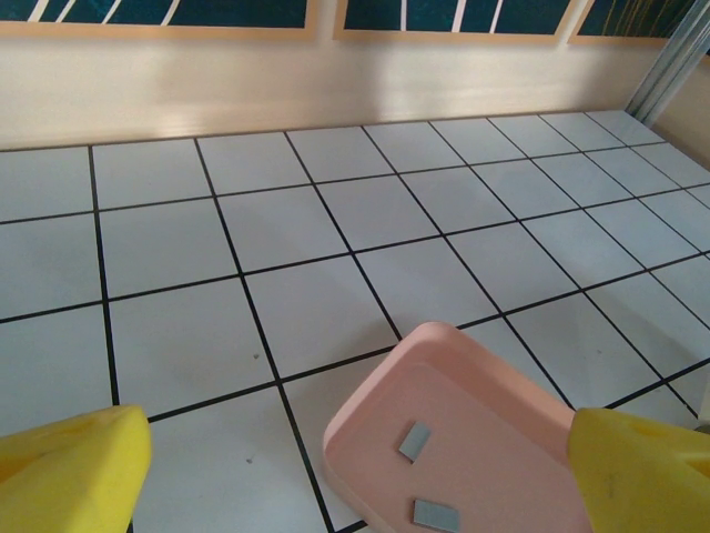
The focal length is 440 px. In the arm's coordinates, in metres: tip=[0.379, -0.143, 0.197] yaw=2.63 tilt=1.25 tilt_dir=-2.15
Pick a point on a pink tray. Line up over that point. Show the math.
Pink tray: pixel (498, 372)
Spot straight below the gripper: below the picture
Gap right in the picture ≈ 0.126 m
Gap up in the picture ≈ 0.117 m
Picture right, in the arm's axes = (cos(yaw), sin(yaw)) = (cos(2.63), sin(2.63)) = (-0.872, 0.490)
Picture up, in the arm's axes = (-sin(yaw), cos(yaw)) = (-0.490, -0.872)
Move = gap right × picture right + gap up × picture up = 0.126 × (-0.872, 0.490) + 0.117 × (-0.490, -0.872) = (-0.167, -0.040) m
New position = tip + move = (0.379, -0.143) + (-0.167, -0.040) = (0.212, -0.183) m
Distance to move = √((-0.167)² + (-0.040)²) = 0.172 m
Already lined up (within 0.02 m)? 0.172 ≥ 0.02, so no
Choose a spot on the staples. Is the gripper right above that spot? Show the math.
Staples: pixel (415, 440)
Spot straight below the gripper: below the picture
Gap right in the picture ≈ 0.073 m
Gap up in the picture ≈ 0.080 m
Picture right, in the arm's axes = (cos(yaw), sin(yaw)) = (cos(2.63), sin(2.63)) = (-0.872, 0.490)
Picture up, in the arm's axes = (-sin(yaw), cos(yaw)) = (-0.490, -0.872)
Move = gap right × picture right + gap up × picture up = 0.073 × (-0.872, 0.490) + 0.080 × (-0.490, -0.872) = (-0.103, -0.034) m
New position = tip + move = (0.379, -0.143) + (-0.103, -0.034) = (0.276, -0.177) m
Distance to move = √((-0.103)² + (-0.034)²) = 0.108 m
Lined up (within 0.02 m)? 0.108 ≥ 0.02, so no
